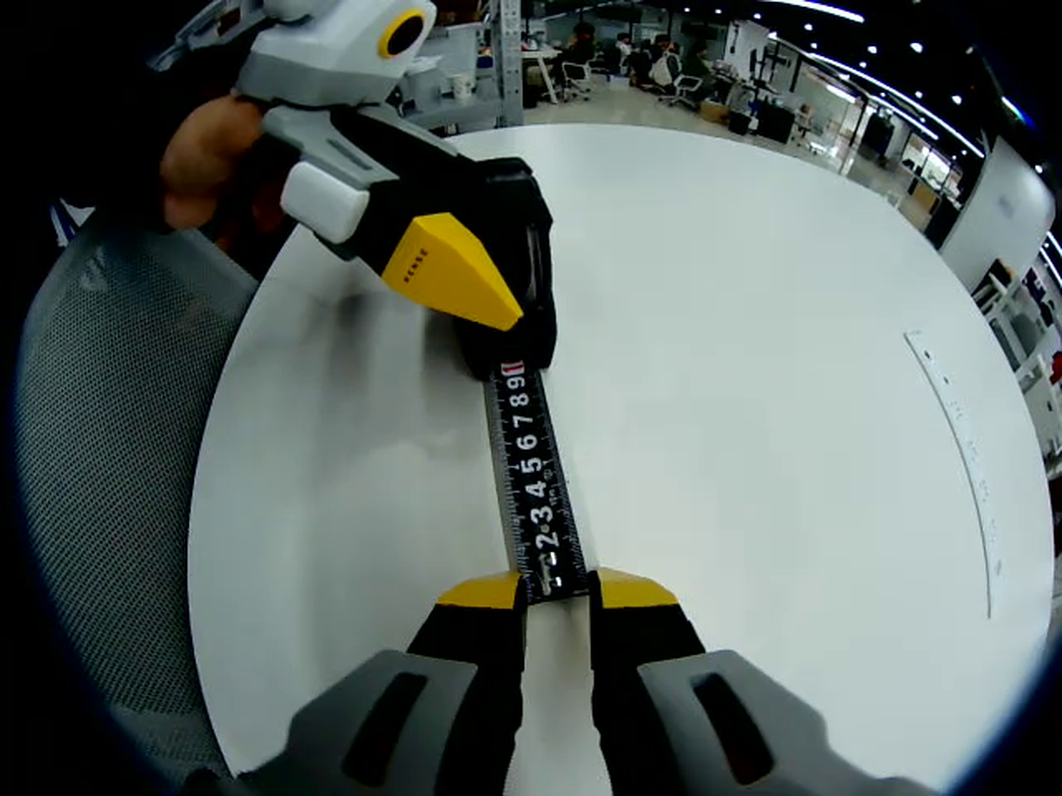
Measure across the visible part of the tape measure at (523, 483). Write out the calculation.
Real size ≈ 2.4 cm
Endpoints: (499, 489), (563, 474)
Size in the image = √((563 - 499)² + (489 - 474)²) = 66 px
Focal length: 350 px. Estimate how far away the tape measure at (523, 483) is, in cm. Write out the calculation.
Distance from the camera = focal length · real size / size in the image = 350 · 2.4 / 66 = 12.7 cm
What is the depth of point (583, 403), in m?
0.161
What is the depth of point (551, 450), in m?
0.132
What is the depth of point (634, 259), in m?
0.213
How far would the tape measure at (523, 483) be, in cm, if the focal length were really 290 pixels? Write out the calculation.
Distance from the camera = focal length · real size / size in the image = 290 · 2.4 / 66 = 10.5 cm
